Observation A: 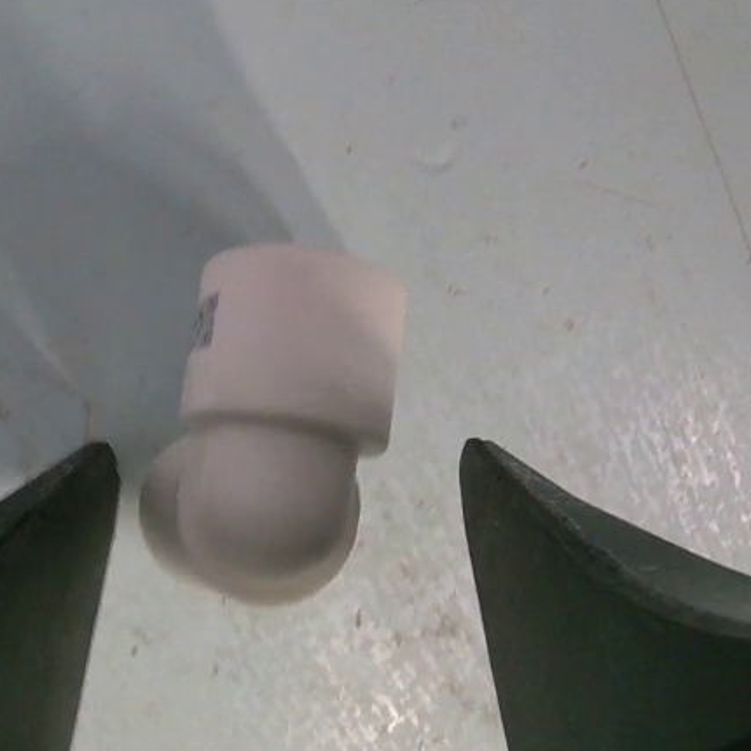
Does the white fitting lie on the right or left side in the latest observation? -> left
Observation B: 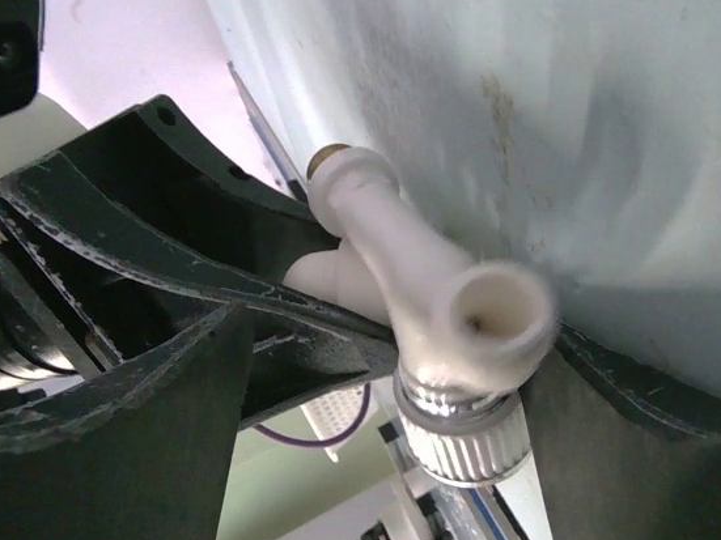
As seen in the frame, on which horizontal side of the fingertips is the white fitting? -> right
